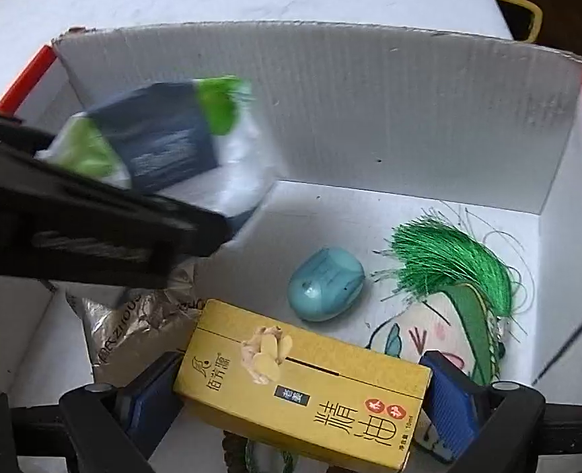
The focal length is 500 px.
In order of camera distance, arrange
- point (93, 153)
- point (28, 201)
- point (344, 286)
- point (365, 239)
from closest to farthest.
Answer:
point (28, 201)
point (93, 153)
point (344, 286)
point (365, 239)

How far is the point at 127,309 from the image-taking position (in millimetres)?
229

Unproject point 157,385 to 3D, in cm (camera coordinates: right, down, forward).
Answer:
(-3.1, 3.4, 11.0)

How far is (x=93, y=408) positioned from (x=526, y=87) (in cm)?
20.1

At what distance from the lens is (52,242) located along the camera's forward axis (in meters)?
0.106

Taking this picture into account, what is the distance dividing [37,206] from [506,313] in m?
0.203

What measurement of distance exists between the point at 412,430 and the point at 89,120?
15.2cm

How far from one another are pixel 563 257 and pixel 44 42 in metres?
0.517

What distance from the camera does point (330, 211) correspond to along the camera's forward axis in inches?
11.14

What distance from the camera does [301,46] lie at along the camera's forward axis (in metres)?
0.217

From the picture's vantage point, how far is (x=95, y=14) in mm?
474

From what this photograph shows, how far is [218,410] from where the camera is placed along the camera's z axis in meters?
0.117

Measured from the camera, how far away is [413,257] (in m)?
0.254

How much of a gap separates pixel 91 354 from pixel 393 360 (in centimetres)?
16.8

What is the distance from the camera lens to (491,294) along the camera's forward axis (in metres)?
0.222

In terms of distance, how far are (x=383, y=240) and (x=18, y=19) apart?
0.535 meters

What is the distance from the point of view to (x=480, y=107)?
213mm

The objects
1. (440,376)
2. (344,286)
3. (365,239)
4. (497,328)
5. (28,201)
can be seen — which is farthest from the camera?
(365,239)

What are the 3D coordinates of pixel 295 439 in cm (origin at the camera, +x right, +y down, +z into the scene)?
(0.1, 4.9, 11.6)

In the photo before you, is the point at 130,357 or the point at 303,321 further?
the point at 303,321

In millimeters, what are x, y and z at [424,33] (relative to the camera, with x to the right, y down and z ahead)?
(55, -85, 193)

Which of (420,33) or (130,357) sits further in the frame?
(130,357)

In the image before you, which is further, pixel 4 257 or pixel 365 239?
pixel 365 239
